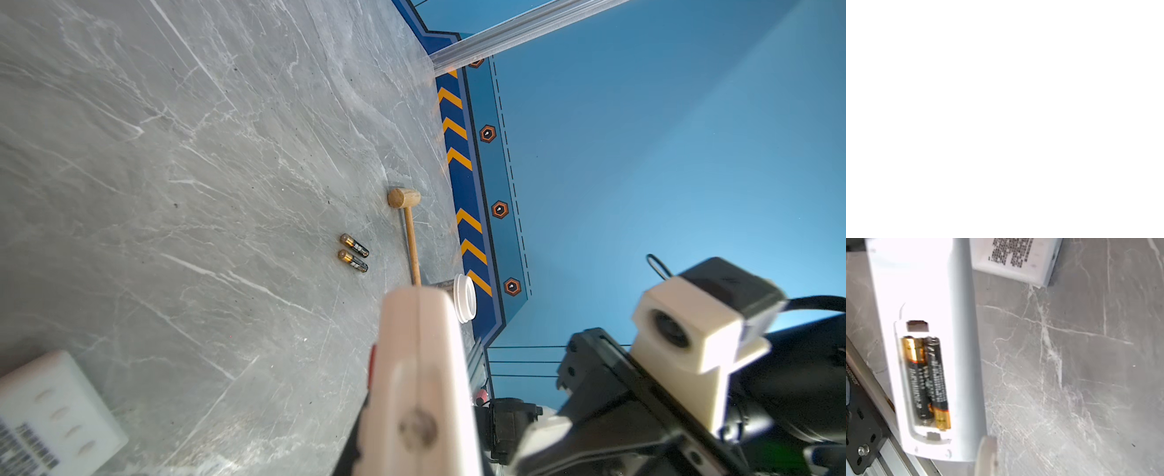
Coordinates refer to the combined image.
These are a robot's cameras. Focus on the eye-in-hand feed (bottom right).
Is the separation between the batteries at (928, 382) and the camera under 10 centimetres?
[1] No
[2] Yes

[1]

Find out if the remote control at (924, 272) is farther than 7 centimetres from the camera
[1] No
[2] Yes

[2]

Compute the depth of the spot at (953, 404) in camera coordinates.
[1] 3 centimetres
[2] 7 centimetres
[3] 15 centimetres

[3]

